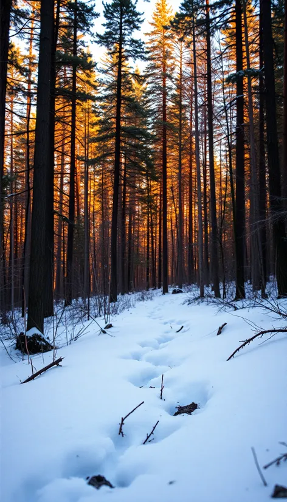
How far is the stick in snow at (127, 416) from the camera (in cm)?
167.9
